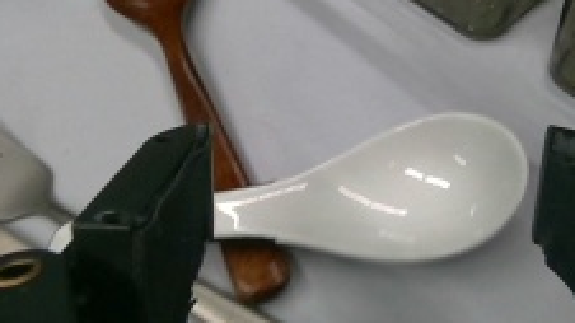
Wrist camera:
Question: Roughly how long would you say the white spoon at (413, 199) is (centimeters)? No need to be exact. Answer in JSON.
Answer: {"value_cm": 7}

